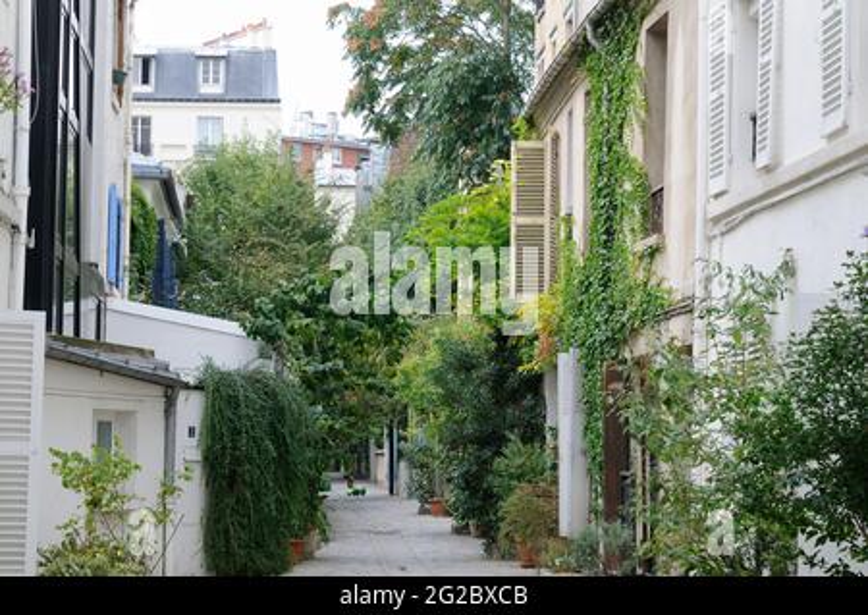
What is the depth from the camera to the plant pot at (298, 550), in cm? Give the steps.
Opposite edges: (296, 538), (296, 564)
Physical span parallel to the image plane: about 36.4 cm
Apparent span = 564 - 538 = 26 px
Focal length: about 1730 px
Depth = focal length * physical span / apparent span = 1730 * 36.4 / 26 = 2422.0 cm
